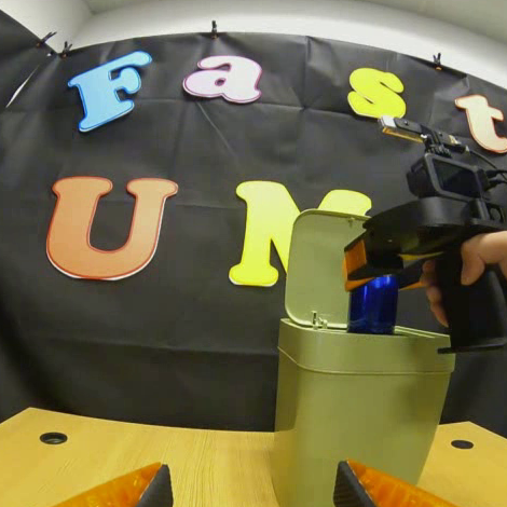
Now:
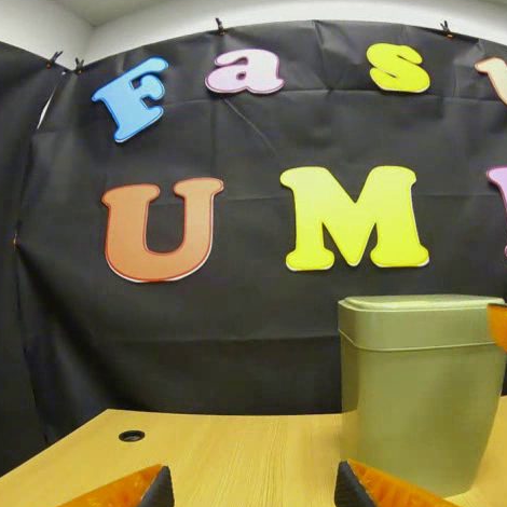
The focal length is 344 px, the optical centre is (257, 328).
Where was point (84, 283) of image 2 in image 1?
[20, 272]
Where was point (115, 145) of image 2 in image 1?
[78, 133]
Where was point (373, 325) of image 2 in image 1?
[319, 345]
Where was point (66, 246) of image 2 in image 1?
[7, 231]
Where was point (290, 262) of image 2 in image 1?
[233, 275]
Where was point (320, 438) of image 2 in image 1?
[250, 454]
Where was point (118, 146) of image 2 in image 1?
[80, 135]
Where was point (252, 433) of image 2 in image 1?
[177, 445]
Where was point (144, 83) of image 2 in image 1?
[122, 75]
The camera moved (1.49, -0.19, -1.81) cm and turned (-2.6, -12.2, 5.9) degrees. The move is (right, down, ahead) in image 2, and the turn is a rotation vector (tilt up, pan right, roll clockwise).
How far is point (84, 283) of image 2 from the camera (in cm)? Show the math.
Match in image 1: (20, 272)
Lens distortion: too large to triangulate
Depth by eye: about 79.3 cm
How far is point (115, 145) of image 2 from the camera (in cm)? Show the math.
Match in image 1: (78, 133)
Lens distortion: too large to triangulate
Depth by eye: about 78.6 cm
